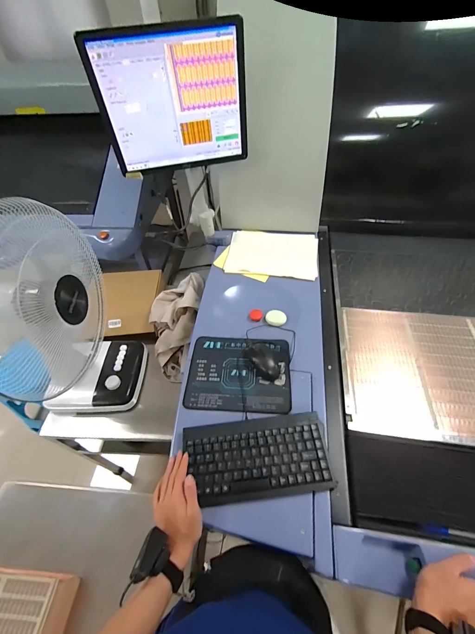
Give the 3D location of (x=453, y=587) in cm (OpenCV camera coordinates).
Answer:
(33.8, 42.3, 44.7)

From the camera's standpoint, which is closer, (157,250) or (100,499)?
(100,499)

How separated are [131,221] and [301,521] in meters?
1.414

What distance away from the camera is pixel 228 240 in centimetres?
107.8

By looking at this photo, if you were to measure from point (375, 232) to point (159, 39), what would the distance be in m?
1.132

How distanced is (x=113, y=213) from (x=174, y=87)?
2.890ft

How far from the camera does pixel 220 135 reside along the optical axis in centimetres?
80.7

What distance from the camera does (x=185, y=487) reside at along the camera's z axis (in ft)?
1.736

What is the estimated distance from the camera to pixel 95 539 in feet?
2.486

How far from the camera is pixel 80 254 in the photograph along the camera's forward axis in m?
0.882

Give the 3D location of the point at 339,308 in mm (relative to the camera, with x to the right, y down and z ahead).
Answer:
(303, -26, 850)

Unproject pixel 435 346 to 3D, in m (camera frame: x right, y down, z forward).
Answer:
(0.525, 0.078, 0.759)

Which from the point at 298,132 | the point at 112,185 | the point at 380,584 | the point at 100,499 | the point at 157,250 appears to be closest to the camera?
the point at 380,584

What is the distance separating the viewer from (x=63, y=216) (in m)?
0.802

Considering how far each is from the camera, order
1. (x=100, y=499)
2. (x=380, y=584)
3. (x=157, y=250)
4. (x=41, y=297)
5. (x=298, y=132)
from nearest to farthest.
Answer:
1. (x=380, y=584)
2. (x=41, y=297)
3. (x=100, y=499)
4. (x=298, y=132)
5. (x=157, y=250)

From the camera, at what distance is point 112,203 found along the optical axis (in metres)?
1.453

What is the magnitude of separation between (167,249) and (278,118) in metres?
1.447

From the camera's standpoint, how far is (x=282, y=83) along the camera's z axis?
2.783 ft

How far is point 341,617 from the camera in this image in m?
1.059

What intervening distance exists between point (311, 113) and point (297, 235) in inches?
15.06

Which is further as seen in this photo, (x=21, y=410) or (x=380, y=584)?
(x=21, y=410)

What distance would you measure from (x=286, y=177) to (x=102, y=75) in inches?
23.27

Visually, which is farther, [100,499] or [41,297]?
[100,499]
